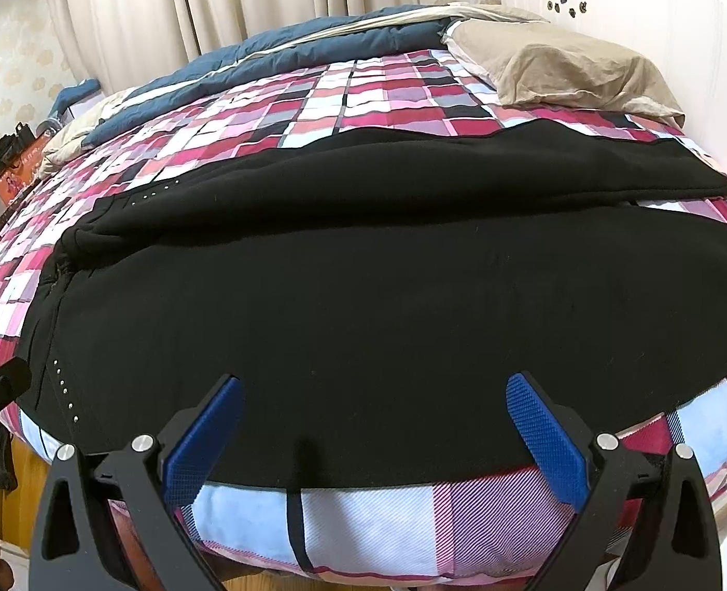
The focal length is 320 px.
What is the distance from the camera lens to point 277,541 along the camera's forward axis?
4.53 inches

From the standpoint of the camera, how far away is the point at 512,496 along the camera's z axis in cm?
10.7

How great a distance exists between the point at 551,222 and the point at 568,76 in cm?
36.1

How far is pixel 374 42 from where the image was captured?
664 mm

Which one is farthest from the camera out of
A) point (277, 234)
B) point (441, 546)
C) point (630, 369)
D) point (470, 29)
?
point (470, 29)

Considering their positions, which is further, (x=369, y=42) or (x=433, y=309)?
(x=369, y=42)

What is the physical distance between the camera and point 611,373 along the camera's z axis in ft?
0.41

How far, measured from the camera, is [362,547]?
108 millimetres

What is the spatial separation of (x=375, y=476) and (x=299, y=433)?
0.04 m

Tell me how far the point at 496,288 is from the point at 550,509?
0.12 m

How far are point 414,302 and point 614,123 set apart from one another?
458 mm

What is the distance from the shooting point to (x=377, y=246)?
0.660 ft

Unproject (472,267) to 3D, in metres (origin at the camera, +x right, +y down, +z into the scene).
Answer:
(0.065, -0.016, 0.181)

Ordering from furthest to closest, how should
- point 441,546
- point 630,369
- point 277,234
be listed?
point 277,234 → point 630,369 → point 441,546

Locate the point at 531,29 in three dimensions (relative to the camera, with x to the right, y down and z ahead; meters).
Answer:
(0.339, -0.542, 0.408)

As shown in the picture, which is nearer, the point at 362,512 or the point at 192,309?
the point at 362,512

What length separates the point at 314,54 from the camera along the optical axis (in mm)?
675

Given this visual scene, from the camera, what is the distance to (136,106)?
699 mm

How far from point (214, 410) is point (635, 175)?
339 millimetres

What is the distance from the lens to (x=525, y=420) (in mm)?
94

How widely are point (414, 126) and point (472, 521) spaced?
0.38 meters

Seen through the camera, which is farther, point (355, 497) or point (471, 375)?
point (471, 375)

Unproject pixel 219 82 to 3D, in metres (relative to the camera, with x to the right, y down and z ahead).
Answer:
(-0.414, -0.589, 0.679)
